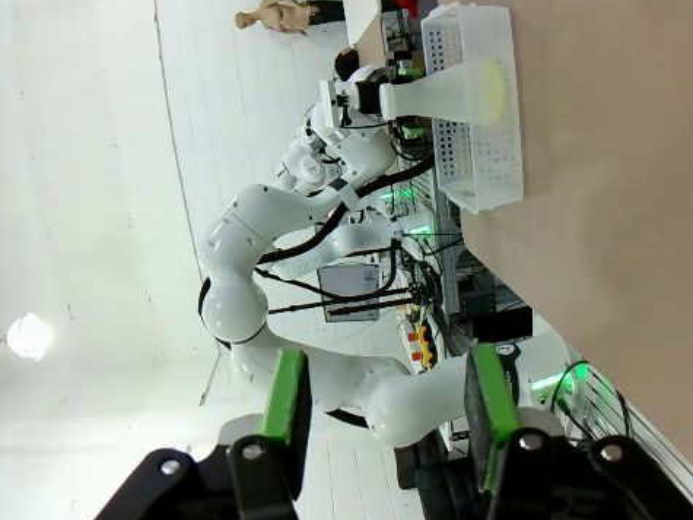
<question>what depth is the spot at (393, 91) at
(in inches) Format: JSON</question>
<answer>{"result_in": 29.2}</answer>
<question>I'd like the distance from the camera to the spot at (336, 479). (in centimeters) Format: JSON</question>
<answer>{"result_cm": 337.2}</answer>
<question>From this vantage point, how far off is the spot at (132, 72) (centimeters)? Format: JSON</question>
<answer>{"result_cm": 403.4}</answer>
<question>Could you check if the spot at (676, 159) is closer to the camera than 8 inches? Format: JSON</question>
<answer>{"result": false}</answer>
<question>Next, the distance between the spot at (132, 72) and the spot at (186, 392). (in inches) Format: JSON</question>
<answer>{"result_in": 110.1}</answer>
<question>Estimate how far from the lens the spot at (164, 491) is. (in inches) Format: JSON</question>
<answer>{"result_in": 3.7}</answer>
